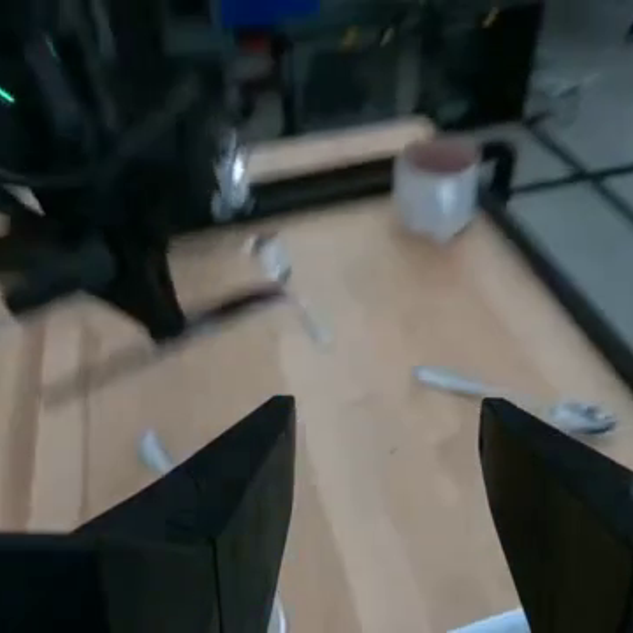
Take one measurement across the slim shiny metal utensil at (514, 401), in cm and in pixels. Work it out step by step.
Actual size ≈ 17.9 cm
Endpoints: (413, 377), (615, 426)
Size in the image = √((615 − 413)² + (426 − 377)²) = 208 px
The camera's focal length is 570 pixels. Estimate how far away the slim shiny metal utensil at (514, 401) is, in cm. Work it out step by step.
Depth = focal length × actual size ÷ size in the image = 570 × 17.9 ÷ 208 = 49.1 cm
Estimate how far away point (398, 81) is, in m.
2.49
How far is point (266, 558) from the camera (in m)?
0.08
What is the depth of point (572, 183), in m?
2.31
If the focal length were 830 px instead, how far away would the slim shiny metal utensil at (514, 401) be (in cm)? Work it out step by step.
Depth = focal length × actual size ÷ size in the image = 830 × 17.9 ÷ 208 = 71.4 cm
